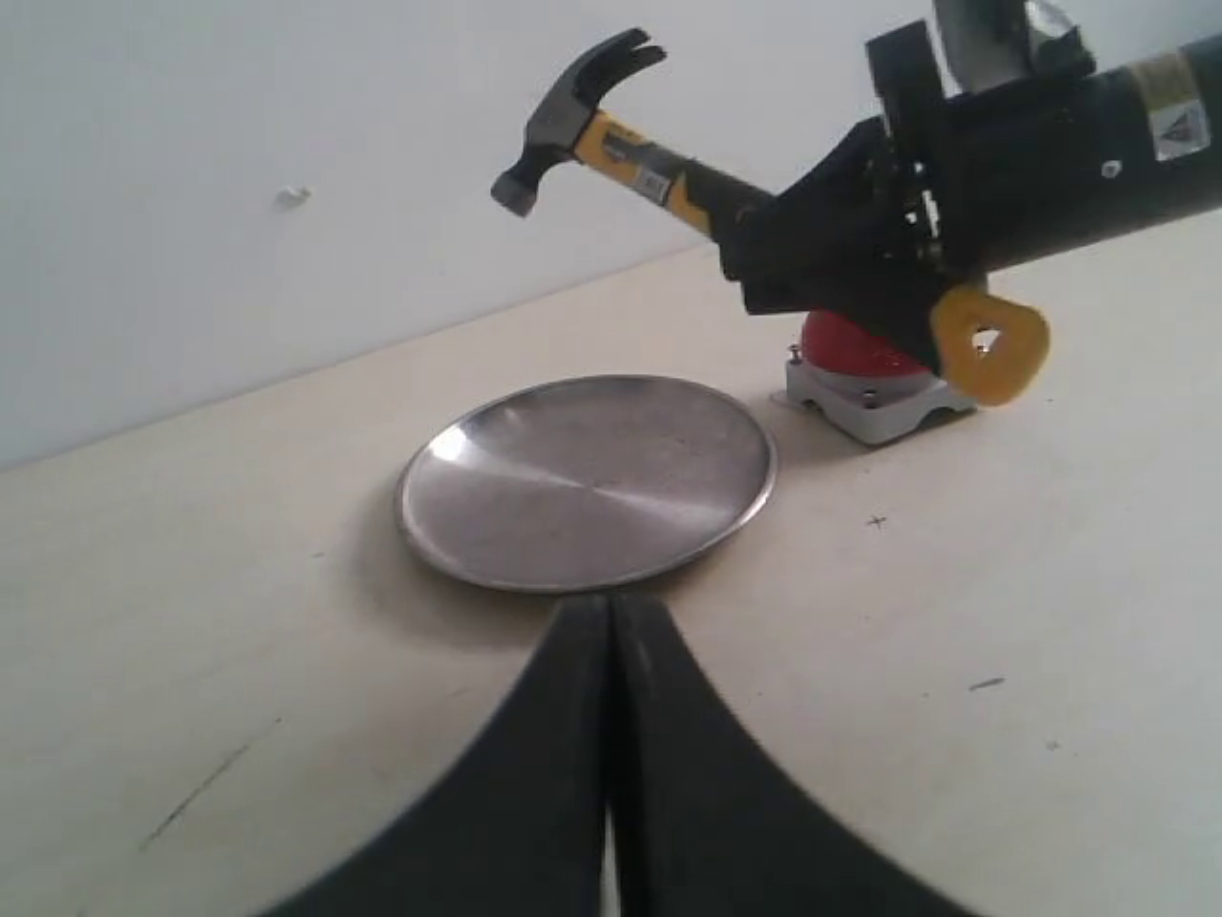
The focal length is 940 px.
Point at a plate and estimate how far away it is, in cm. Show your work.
Position in the image: (583, 480)
Opposite edges: (400, 521), (772, 446)
Size in pixels = sqrt((772 - 400)^2 + (521 - 446)^2) = 379 px
Physical size ≈ 19.9 cm
Distance = focal length * physical size / size in pixels = 940 * 19.9 / 379 = 49.4 cm
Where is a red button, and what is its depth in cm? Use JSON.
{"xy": [850, 348], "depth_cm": 51.1}
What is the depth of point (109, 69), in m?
0.571
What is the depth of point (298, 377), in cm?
70.0
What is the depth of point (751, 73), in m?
0.782
